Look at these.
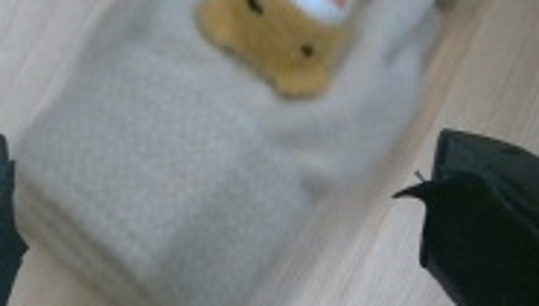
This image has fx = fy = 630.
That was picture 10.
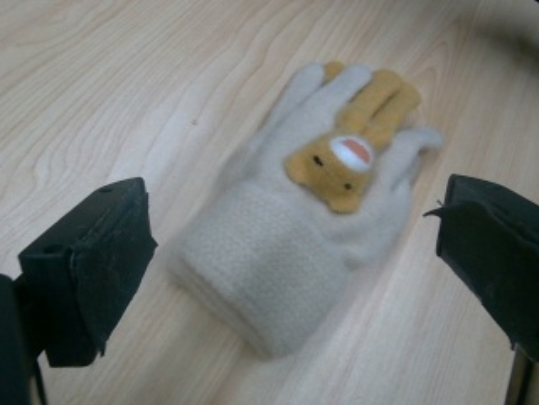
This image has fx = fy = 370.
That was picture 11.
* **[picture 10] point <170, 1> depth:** 183 millimeters
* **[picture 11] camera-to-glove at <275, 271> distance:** 167 millimeters
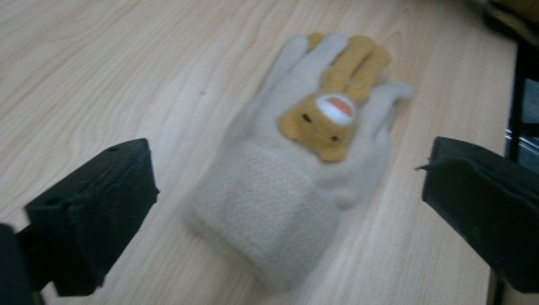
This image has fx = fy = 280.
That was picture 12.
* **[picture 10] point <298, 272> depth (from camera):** 201 millimeters
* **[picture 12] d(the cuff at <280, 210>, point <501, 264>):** 91 millimeters
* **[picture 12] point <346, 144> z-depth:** 157 millimeters
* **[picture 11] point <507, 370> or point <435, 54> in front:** point <507, 370>
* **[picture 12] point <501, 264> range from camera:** 65 millimeters
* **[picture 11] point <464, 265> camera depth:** 88 millimeters
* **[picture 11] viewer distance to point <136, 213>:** 89 millimeters
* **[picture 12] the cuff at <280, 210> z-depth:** 141 millimeters
